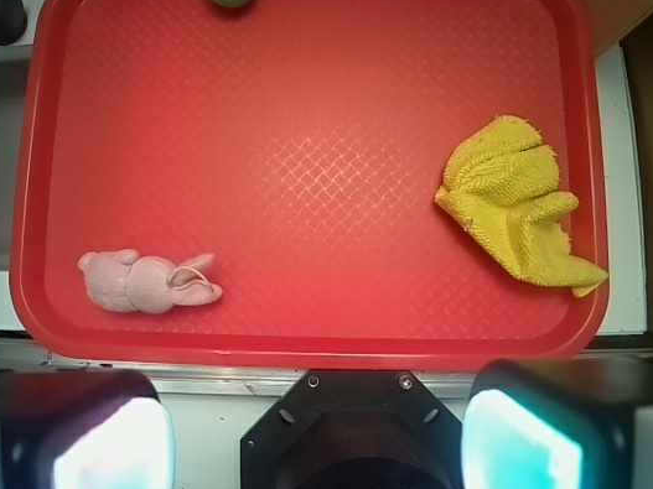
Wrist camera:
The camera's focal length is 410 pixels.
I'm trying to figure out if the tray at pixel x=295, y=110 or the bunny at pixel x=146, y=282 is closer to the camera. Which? the bunny
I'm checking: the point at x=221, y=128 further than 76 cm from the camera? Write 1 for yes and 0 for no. 0
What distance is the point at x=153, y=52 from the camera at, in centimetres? roughly 30.8 cm
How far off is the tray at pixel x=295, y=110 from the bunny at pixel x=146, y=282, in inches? roughly 6.5 in
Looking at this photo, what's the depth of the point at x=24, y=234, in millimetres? roughly 277 mm
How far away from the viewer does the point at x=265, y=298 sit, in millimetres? roughly 294 mm
